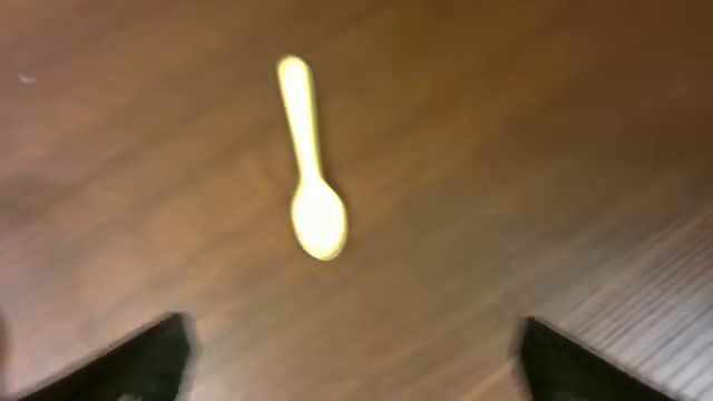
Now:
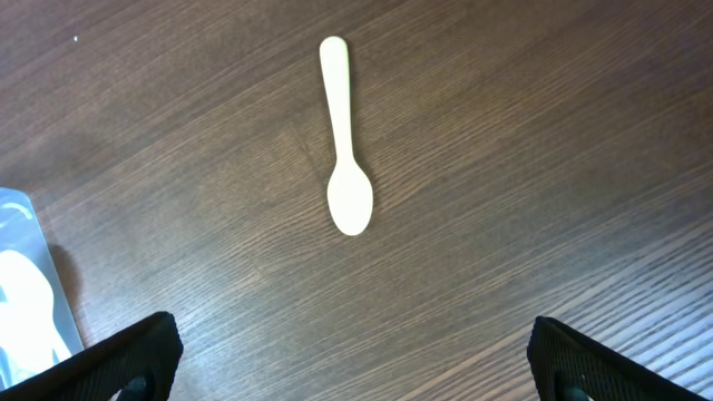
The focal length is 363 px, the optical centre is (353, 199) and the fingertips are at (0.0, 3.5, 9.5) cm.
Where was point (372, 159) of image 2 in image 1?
[342, 177]
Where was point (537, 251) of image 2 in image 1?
[529, 258]
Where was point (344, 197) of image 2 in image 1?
[312, 218]
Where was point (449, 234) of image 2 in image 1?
[431, 249]
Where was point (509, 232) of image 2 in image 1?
[497, 241]
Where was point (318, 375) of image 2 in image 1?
out of view
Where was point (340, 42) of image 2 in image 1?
[301, 63]
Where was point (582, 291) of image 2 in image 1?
[584, 299]
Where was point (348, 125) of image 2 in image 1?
[312, 143]
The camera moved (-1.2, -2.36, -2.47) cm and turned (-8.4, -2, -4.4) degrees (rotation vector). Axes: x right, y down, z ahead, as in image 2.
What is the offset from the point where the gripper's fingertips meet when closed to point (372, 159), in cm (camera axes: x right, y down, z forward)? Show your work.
In image 1: (342, 177)
Lens distortion: small
Corrected for the turn = (342, 177) rotated by (8.4, 2, 4.4) degrees = (358, 122)
Disparity in y = 122 - 159 = -37 px
Pixels from centre = 122 - 199 = -77 px
Depth = (focal length * move down - pixels from centre * move ahead) / disparity = (363 * (-2.36) - (-77) * (-2.47)) / (-37) = (-856.68 - 190.19) / (-37) = -1046.87 / (-37) = 28.3 cm
Right of the camera = (x - centre x) * depth / focal length = (372 - 353) * 28.3 / 363 = 1.5 cm
Down from the camera = (y - centre y) * depth / focal length = (159 - 199) * 28.3 / 363 = -3.1 cm
Offset = (right, down, depth) - fingertips = (1.5, -3.1, 28.3) - (0.0, 3.5, 9.5) = (1.5, -6.6, 18.8) cm
Between the fingers? no
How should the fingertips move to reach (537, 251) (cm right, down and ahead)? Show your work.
In image 1: (529, 258)
Lens distortion: small
Corrected for the turn = (529, 258) rotated by (8.4, 2, 4.4) degrees = (539, 219)
Disparity in y = 219 - 251 = -32 px
Pixels from centre = 219 - 199 = 20 px
Depth = (focal length * move down - pixels from centre * move ahead) / disparity = (363 * (-2.36) - 20 * (-2.47)) / (-32) = (-856.68 - (-49.4)) / (-32) = -807.28 / (-32) = 25.2 cm
Right of the camera = (x - centre x) * depth / focal length = (537 - 353) * 25.2 / 363 = 12.8 cm
Down from the camera = (y - centre y) * depth / focal length = (251 - 199) * 25.2 / 363 = 3.6 cm
Offset = (right, down, depth) - fingertips = (12.8, 3.6, 25.2) - (0.0, 3.5, 9.5) = (12.8, 0.1, 15.7) cm
Between the fingers? no
